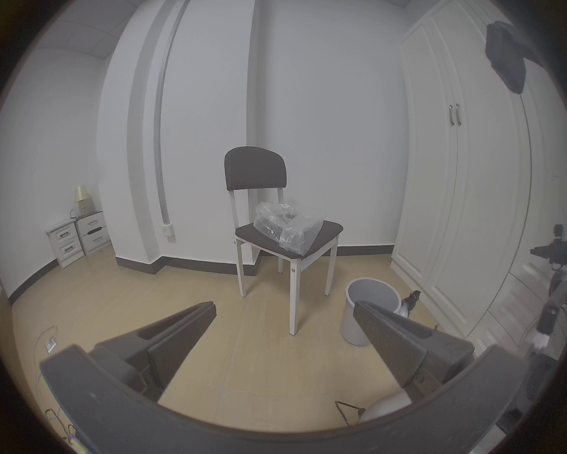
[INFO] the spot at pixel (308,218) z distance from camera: 61 centimeters
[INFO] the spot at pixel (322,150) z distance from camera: 101 centimeters
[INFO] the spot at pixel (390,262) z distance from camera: 114 centimeters
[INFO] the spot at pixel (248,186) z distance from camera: 68 centimeters
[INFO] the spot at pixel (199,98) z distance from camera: 67 centimeters
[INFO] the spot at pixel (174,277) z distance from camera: 94 centimeters
